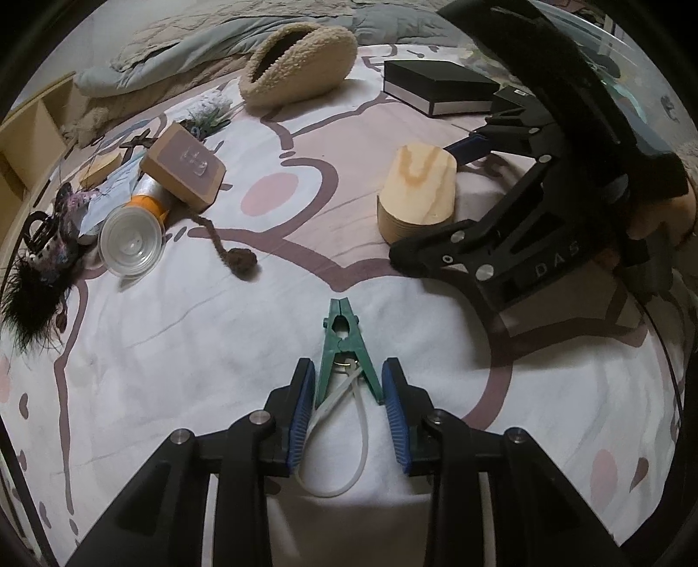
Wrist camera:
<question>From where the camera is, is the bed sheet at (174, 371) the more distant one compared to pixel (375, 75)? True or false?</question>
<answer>False</answer>
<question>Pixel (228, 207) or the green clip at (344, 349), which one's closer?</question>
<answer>The green clip at (344, 349)</answer>
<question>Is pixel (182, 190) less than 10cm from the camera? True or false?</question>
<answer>False</answer>
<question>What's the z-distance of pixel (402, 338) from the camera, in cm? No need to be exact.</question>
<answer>11cm</answer>
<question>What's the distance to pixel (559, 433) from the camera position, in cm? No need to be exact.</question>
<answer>9cm</answer>
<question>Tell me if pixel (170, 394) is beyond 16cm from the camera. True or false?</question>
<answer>False</answer>
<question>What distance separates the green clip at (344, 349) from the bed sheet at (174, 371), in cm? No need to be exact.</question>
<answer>8cm</answer>
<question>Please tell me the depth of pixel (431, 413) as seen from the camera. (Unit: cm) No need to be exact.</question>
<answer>8cm</answer>
